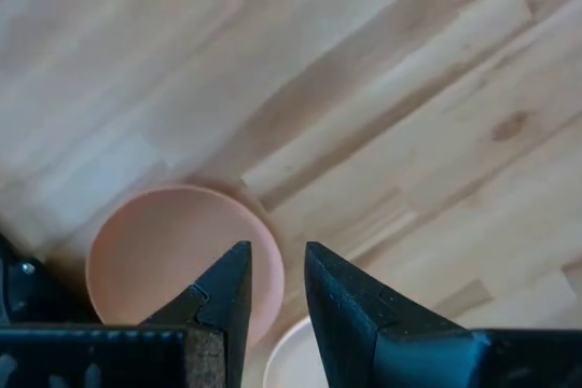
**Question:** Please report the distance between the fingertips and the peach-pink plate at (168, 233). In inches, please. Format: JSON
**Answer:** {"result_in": 9.6}

